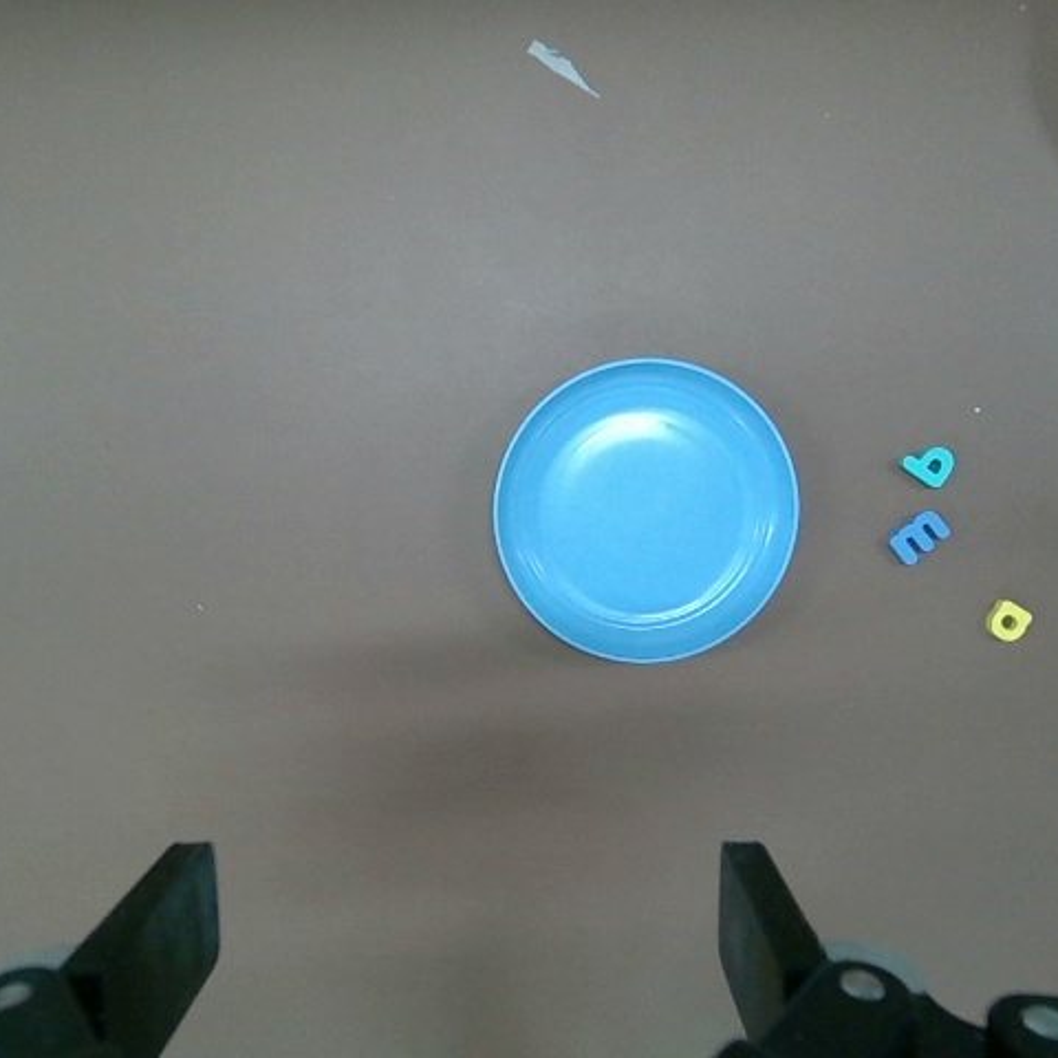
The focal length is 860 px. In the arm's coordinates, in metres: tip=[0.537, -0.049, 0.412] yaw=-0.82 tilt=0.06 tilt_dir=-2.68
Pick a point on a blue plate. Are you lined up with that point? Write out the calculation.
Blue plate: pixel (646, 483)
Going straight down, the gripper lands at: (519, 546)
Error right in the image ≈ 0.084 m
Error up in the image ≈ 0.038 m
Image right, in the arm's axes = (cos(yaw), sin(yaw)) = (cos(-0.82), sin(-0.82)) = (0.682, -0.731)
Image up, in the arm's axes = (-sin(yaw), cos(yaw)) = (0.731, 0.682)
Move = error right × image right + error up × image up = 0.084 × (0.682, -0.731) + 0.038 × (0.731, 0.682) = (0.085, -0.035) m
New position = tip + move = (0.537, -0.049) + (0.085, -0.035) = (0.622, -0.084) m
Length of the move = √(0.085² + (-0.035)²) = 0.092 m
Lined up (within 0.02 m)? 0.092 ≥ 0.02, so no
